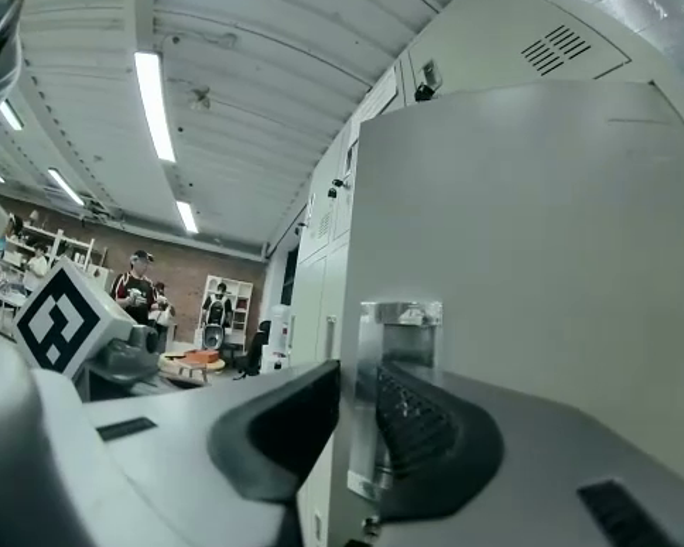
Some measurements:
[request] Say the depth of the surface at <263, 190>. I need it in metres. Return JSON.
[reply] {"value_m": 2.78}
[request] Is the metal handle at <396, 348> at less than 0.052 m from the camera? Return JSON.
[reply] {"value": false}
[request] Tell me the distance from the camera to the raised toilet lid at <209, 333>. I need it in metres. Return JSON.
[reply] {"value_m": null}
